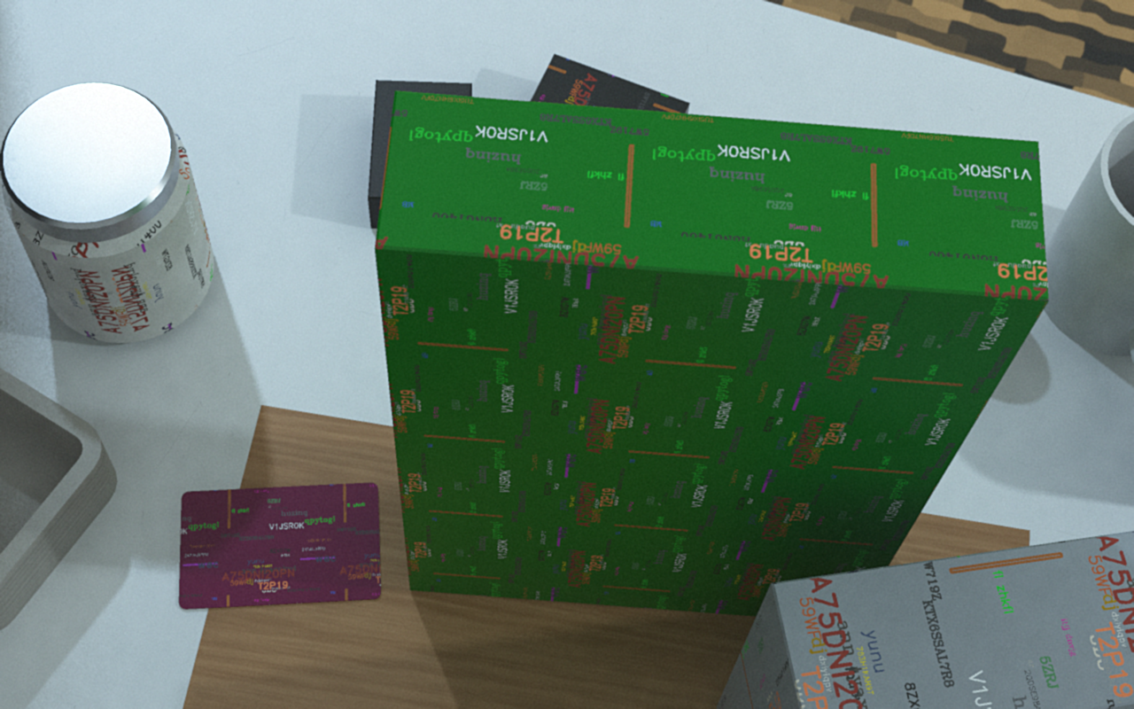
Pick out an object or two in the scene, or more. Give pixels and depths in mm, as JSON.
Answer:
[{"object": "card", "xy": [279, 546], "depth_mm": 778}, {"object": "box", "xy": [686, 341], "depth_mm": 546}]

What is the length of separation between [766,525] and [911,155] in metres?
0.196

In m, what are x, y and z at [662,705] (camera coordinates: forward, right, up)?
(0.755, 0.040, -0.148)

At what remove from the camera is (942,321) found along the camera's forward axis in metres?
0.524

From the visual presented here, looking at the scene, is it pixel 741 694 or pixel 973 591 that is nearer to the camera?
pixel 973 591

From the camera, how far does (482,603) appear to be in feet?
2.530

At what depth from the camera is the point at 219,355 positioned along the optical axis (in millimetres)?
818

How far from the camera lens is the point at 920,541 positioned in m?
0.793

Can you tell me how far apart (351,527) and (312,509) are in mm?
19

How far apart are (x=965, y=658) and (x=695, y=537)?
0.127 metres

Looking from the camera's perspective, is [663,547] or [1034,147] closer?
[1034,147]

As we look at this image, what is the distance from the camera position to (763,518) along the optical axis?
672mm

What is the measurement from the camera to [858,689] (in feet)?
1.961

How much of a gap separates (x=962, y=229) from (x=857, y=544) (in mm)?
203

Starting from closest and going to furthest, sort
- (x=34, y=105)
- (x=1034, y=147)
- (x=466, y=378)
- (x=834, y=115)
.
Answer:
(x=1034, y=147), (x=466, y=378), (x=34, y=105), (x=834, y=115)

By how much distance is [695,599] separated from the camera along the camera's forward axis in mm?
758

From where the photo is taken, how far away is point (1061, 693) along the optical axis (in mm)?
600

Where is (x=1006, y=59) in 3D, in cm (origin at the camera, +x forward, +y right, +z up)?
(179.2, 44.0, 29.4)
